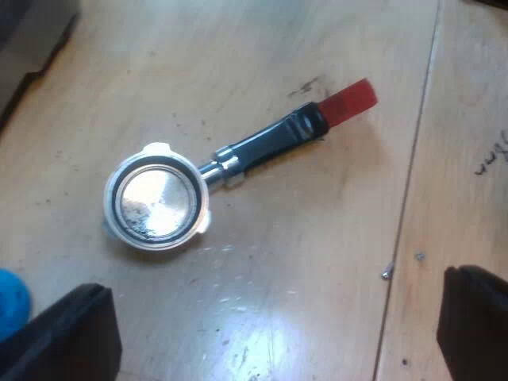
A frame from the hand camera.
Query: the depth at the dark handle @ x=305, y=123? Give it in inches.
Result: about 13.4 in
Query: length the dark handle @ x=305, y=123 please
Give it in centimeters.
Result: about 6.9 cm
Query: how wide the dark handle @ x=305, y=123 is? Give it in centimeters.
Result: about 2.1 cm
